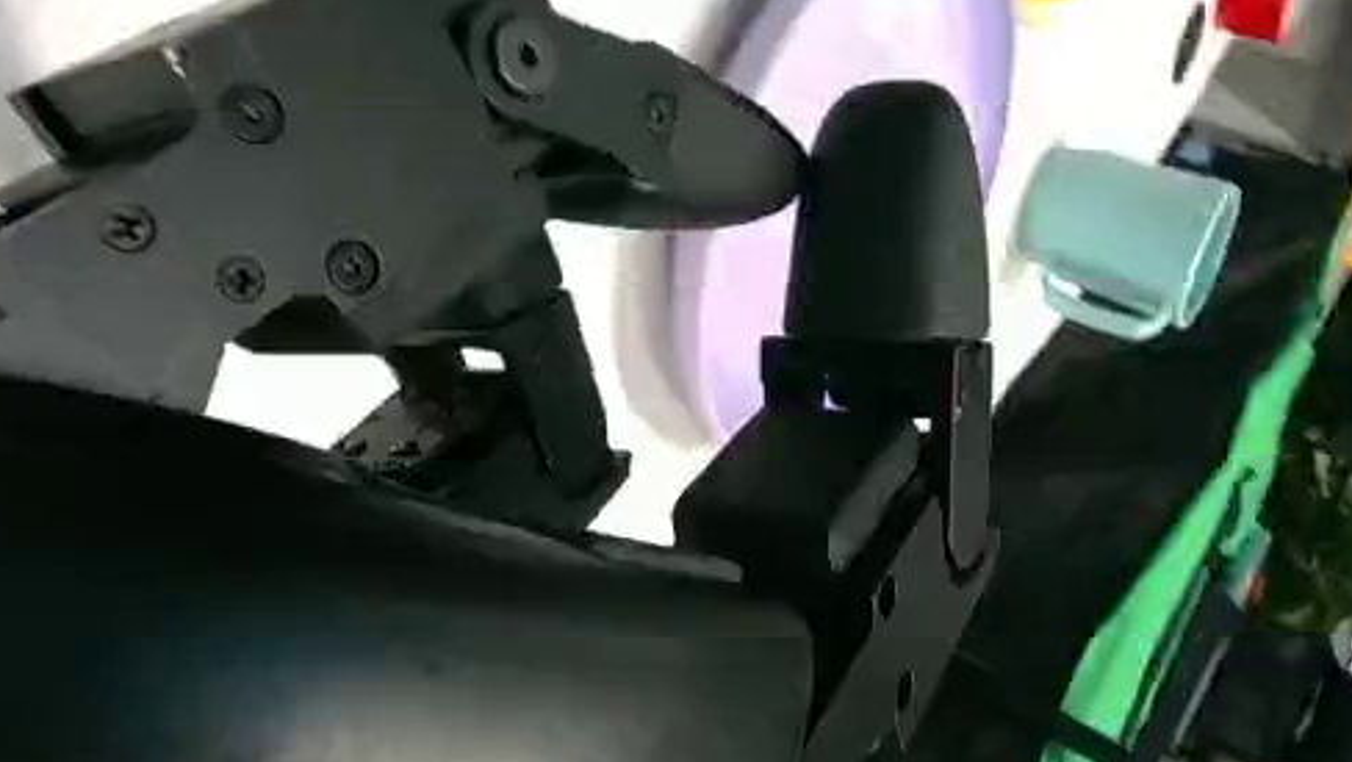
est. distance the plate at [893, 12] to the mug at [1126, 242] (cm) ... 22.6
the mug width (real) (cm) ... 11.5
the plate z distance from camera (cm) ... 37.0
